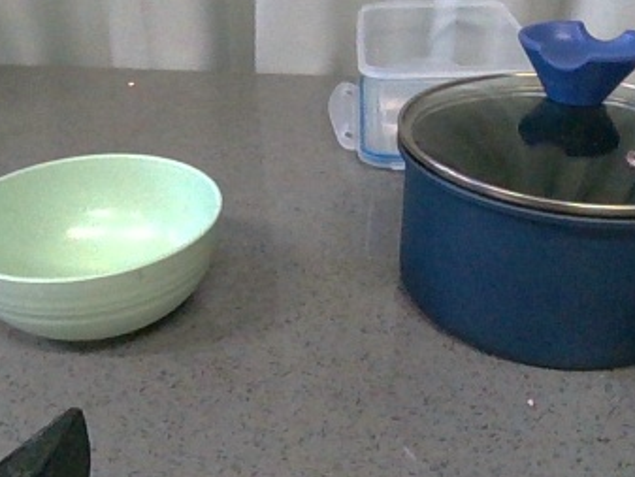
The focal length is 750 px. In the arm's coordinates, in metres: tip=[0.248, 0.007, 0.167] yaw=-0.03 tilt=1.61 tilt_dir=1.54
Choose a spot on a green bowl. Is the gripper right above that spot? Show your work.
Green bowl: pixel (81, 242)
Where the gripper would land: below the picture
Error right in the picture ≈ -0.147 m
Error up in the picture ≈ 0.301 m
Picture right, in the arm's axes = (cos(yaw), sin(yaw)) = (cos(-0.03), sin(-0.03)) = (1.000, -0.030)
Picture up, in the arm's axes = (-sin(yaw), cos(yaw)) = (0.030, 1.000)
Move = error right × picture right + error up × picture up = -0.147 × (1.000, -0.030) + 0.301 × (0.030, 1.000) = (-0.138, 0.305) m
Goal = tip + move = (0.248, 0.007) + (-0.138, 0.305) = (0.110, 0.312) m
Length of the move = √((-0.138)² + 0.305²) = 0.335 m
Lined up (within 0.02 m)? 0.335 ≥ 0.02, so no
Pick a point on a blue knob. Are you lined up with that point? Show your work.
Blue knob: pixel (586, 63)
Where the gripper would land: below the picture
Error right in the picture ≈ 0.108 m
Error up in the picture ≈ 0.255 m
Picture right, in the arm's axes = (cos(yaw), sin(yaw)) = (cos(-0.03), sin(-0.03)) = (1.000, -0.030)
Picture up, in the arm's axes = (-sin(yaw), cos(yaw)) = (0.030, 1.000)
Move = error right × picture right + error up × picture up = 0.108 × (1.000, -0.030) + 0.255 × (0.030, 1.000) = (0.116, 0.252) m
Goal = tip + move = (0.248, 0.007) + (0.116, 0.252) = (0.364, 0.259) m
Length of the move = √(0.116² + 0.252²) = 0.277 m
Lined up (within 0.02 m)? 0.277 ≥ 0.02, so no
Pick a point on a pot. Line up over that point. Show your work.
Pot: pixel (566, 242)
Where the gripper would land: below the picture
Error right in the picture ≈ 0.091 m
Error up in the picture ≈ 0.199 m
Picture right, in the arm's axes = (cos(yaw), sin(yaw)) = (cos(-0.03), sin(-0.03)) = (1.000, -0.030)
Picture up, in the arm's axes = (-sin(yaw), cos(yaw)) = (0.030, 1.000)
Move = error right × picture right + error up × picture up = 0.091 × (1.000, -0.030) + 0.199 × (0.030, 1.000) = (0.097, 0.196) m
Goal = tip + move = (0.248, 0.007) + (0.097, 0.196) = (0.345, 0.203) m
Length of the move = √(0.097² + 0.196²) = 0.219 m
Lined up before moving (within 0.02 m)? 0.219 ≥ 0.02, so no
